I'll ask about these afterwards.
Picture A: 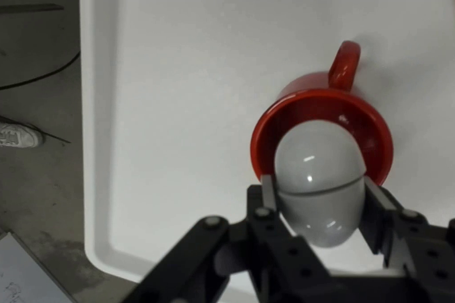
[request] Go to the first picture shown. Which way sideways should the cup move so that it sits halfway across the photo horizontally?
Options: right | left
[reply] left
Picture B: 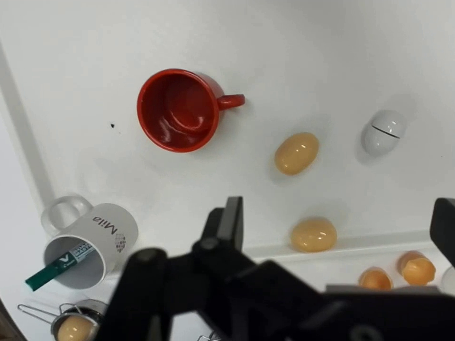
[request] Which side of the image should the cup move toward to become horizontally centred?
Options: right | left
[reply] right
